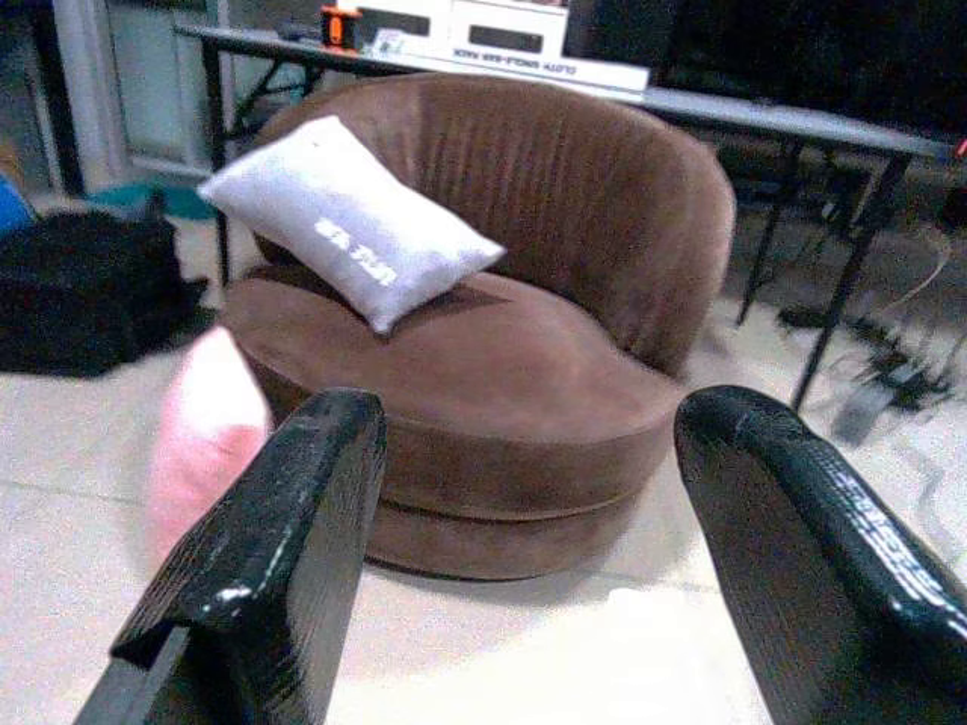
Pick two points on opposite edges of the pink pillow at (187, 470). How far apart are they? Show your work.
True size ≈ 27.0 cm
Opposite edges: (150, 544), (244, 363)
Apparent size = sqrt((244 - 150)^2 + (544 - 363)^2) = 204 px
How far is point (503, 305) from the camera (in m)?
1.023
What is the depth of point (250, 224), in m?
0.967
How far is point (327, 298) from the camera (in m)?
0.938
